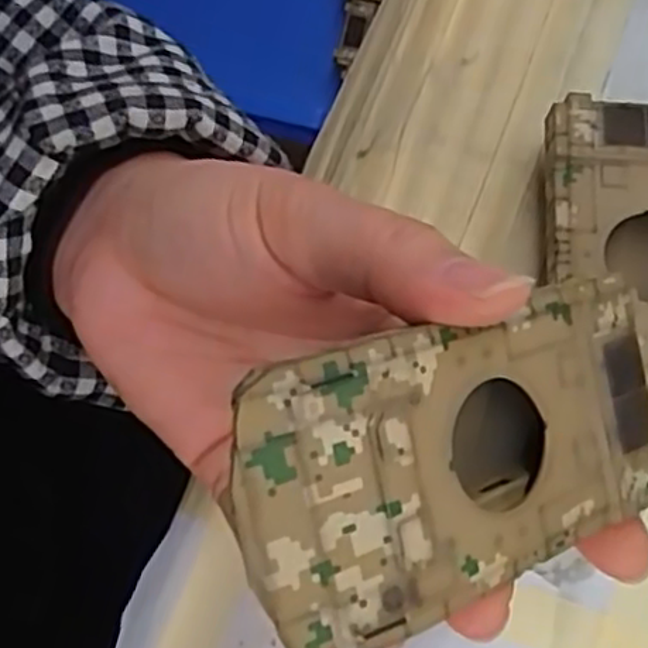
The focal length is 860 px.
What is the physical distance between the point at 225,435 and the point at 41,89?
0.325 feet

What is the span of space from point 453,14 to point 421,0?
0.045 ft

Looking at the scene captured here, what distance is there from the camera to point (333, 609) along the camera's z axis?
14.2 centimetres

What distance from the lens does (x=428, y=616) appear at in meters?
0.150

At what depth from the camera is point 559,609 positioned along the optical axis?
22.8 cm

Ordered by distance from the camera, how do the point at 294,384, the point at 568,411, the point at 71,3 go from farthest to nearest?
1. the point at 71,3
2. the point at 568,411
3. the point at 294,384

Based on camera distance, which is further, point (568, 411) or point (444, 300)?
point (568, 411)

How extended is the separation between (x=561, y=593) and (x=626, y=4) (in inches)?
7.17

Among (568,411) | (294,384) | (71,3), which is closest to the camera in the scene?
(294,384)

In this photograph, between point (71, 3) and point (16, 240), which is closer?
point (16, 240)

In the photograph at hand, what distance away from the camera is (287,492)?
13.9 centimetres

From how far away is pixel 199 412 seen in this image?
21.0cm

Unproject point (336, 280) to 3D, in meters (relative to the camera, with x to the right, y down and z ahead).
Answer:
(0.003, -0.009, 0.174)

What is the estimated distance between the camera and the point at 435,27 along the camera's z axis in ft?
0.868

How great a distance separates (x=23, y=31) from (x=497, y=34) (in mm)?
141

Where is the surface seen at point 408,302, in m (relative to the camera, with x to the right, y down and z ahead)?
(0.016, -0.004, 0.157)

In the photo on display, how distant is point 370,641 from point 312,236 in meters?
0.077

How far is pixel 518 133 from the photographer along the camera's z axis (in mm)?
253

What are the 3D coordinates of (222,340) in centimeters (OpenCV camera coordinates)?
(-2.5, 0.4, 21.4)

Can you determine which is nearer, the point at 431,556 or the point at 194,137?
the point at 431,556

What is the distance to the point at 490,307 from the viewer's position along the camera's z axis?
0.148m

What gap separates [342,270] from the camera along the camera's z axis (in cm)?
17.1
